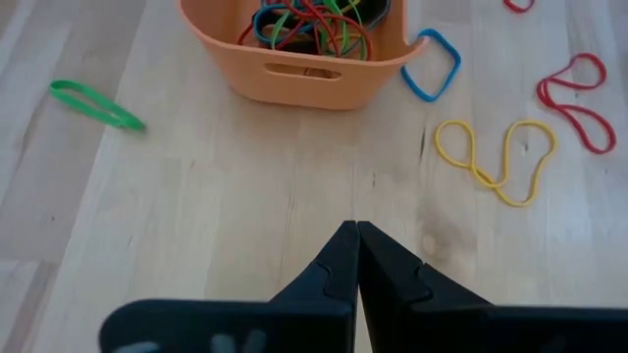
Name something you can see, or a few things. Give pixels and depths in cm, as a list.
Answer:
- bin (305, 79): 19.7 cm

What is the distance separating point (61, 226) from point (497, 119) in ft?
1.096

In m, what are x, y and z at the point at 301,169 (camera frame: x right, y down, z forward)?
(-0.011, -0.008, 0.235)

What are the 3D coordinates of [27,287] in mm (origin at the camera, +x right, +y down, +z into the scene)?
(-181, 67, 198)

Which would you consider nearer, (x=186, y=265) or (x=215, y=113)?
(x=186, y=265)

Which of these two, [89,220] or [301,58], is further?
[89,220]

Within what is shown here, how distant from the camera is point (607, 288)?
0.232 m

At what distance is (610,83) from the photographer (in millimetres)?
283

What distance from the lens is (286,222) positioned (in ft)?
0.734

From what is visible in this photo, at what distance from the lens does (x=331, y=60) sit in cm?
17.1

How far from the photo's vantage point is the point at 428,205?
23.6cm

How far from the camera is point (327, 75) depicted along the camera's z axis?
0.199 m

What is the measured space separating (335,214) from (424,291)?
16.8cm

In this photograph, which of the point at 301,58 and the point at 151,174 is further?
the point at 151,174

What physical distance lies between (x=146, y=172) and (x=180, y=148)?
28 mm

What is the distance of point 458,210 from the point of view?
0.779ft

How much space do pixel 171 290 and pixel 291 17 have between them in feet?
0.690

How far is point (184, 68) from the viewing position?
0.814ft
